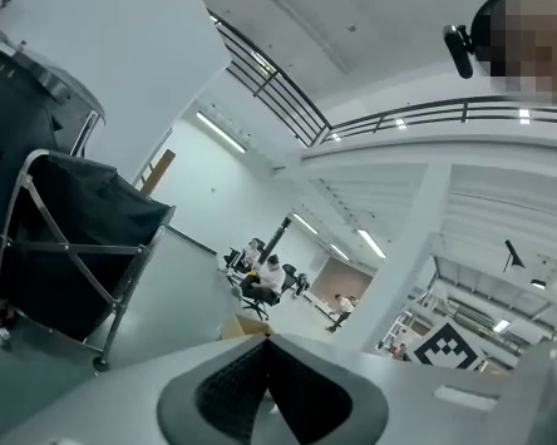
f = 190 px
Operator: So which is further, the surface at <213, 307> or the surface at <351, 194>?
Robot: The surface at <351, 194>
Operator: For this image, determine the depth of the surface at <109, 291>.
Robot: 47 cm
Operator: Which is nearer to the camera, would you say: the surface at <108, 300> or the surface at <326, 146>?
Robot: The surface at <108, 300>
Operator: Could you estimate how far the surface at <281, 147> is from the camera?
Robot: 338 cm
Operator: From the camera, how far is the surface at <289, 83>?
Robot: 317 cm
